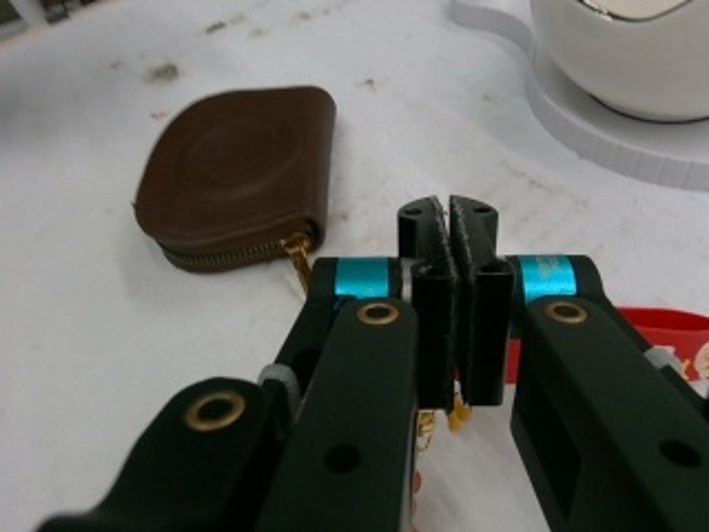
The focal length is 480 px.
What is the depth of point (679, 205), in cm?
20.4
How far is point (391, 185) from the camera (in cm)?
23.4
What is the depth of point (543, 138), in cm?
24.1
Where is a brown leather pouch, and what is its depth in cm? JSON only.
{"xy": [231, 202], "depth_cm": 20.3}
